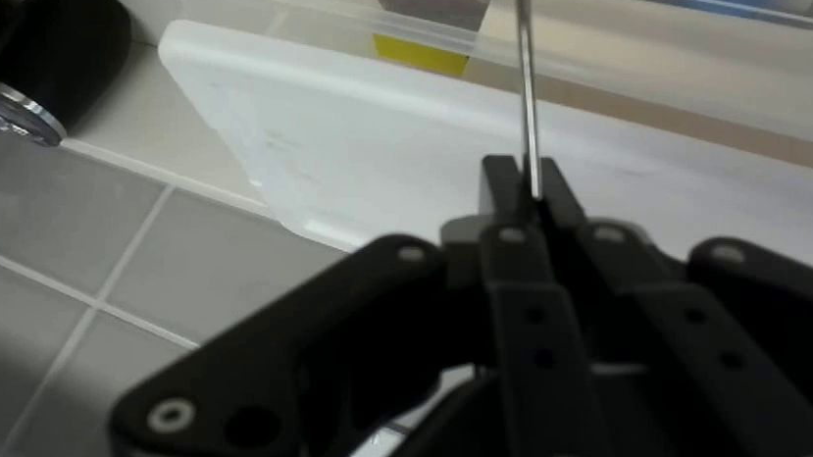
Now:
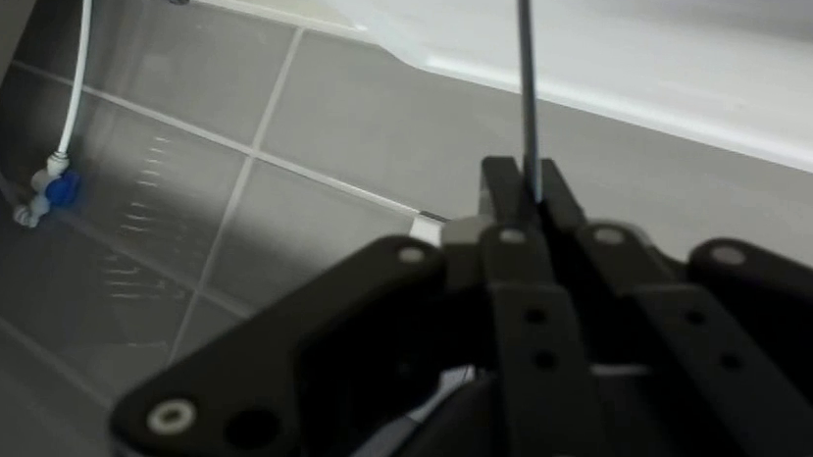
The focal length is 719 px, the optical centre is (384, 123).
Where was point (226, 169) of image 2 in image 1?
[61, 319]
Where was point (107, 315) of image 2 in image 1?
out of view
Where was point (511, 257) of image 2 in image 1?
on the gripper
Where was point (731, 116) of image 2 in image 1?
hidden
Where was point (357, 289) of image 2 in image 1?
on the gripper
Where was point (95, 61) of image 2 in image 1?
out of view
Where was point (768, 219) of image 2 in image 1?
hidden
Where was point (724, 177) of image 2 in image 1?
hidden
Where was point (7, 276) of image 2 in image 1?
out of view
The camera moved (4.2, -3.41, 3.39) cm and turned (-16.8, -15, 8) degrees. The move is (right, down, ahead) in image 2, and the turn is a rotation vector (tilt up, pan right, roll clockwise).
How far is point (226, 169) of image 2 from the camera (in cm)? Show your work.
In image 1: (61, 319)
Lens distortion: small
Corrected for the turn = (61, 319) rotated by (16.8, 15, -8) degrees = (289, 123)
Shift in x = 289 - 226 = 63 px
Pixels from centre = 289 - 384 = -95 px
Depth = (focal length × move right - pixels from centre × move ahead) / shift = (719 × 4.2 - (-95) × 3.39) / 63 = (3019.8 - (-322.05)) / 63 = 3341.85 / 63 = 53.0 cm
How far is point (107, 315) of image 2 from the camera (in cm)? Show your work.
In image 1: out of view, so can't triangulate
Depth by eye ≈ 55.3 cm
